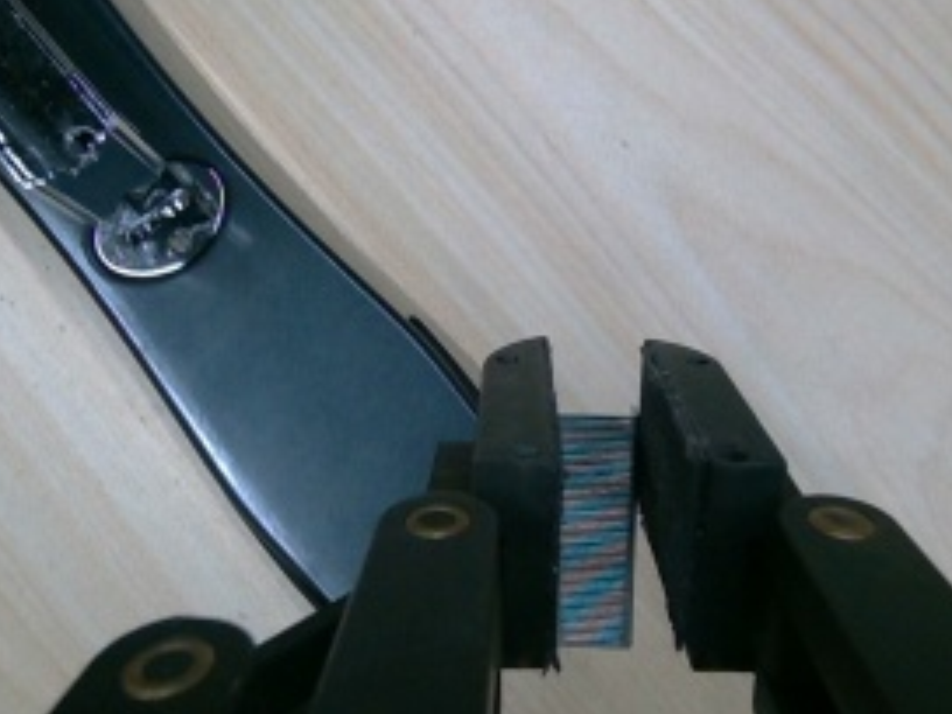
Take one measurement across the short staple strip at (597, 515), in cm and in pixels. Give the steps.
True size ≈ 2.9 cm
Endpoints: (595, 646), (599, 419)
Size in the image = √((599 - 595)² + (646 - 419)²) = 227 px
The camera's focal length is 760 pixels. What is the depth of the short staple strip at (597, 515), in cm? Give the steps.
Distance from the camera = focal length · true size / size in the image = 760 · 2.9 / 227 = 9.7 cm
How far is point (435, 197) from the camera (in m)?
0.169
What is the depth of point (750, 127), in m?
0.174
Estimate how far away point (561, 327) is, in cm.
16.5
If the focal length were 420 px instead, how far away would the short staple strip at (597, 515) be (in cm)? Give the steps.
Distance from the camera = focal length · true size / size in the image = 420 · 2.9 / 227 = 5.4 cm
